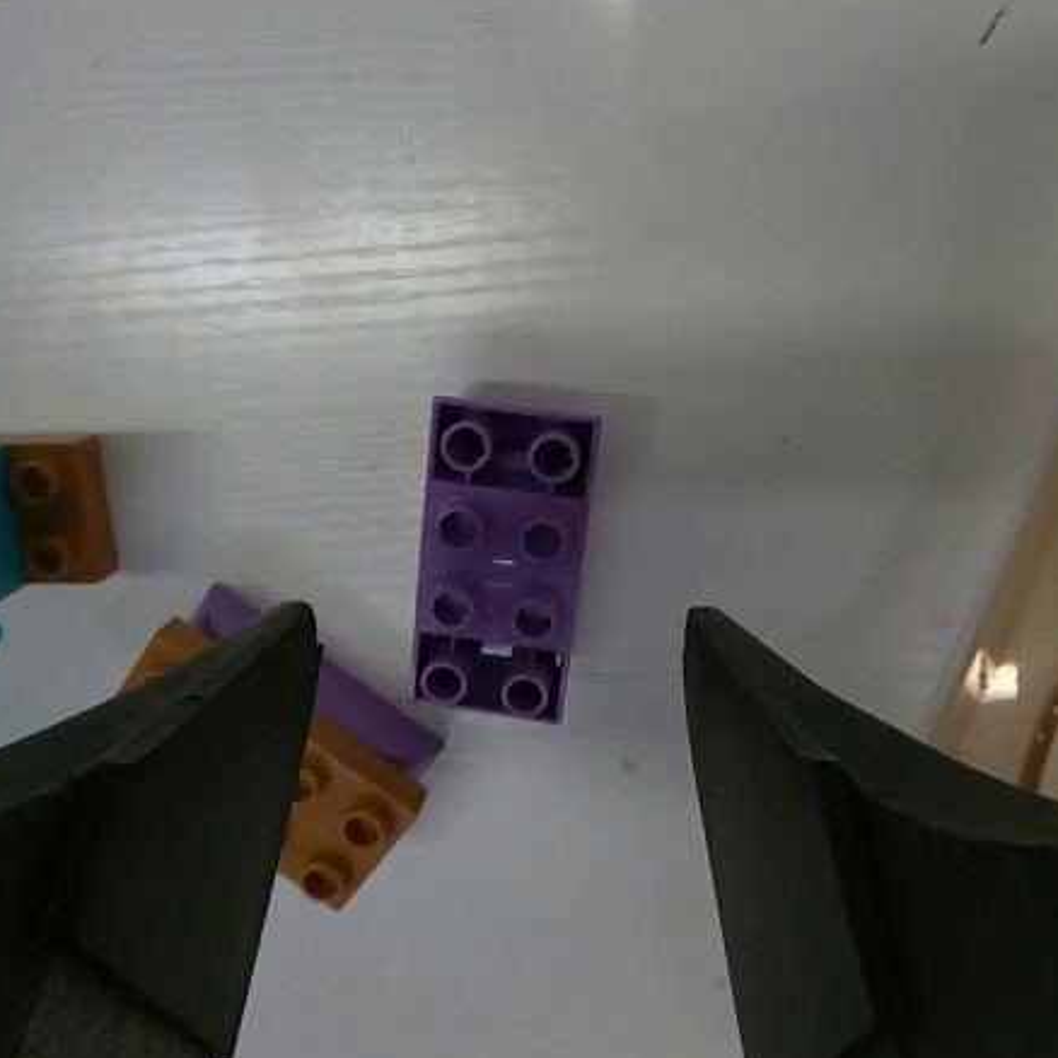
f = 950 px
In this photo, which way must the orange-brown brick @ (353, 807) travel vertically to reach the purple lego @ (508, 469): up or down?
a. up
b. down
a
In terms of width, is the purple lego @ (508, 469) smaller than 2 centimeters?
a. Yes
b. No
b
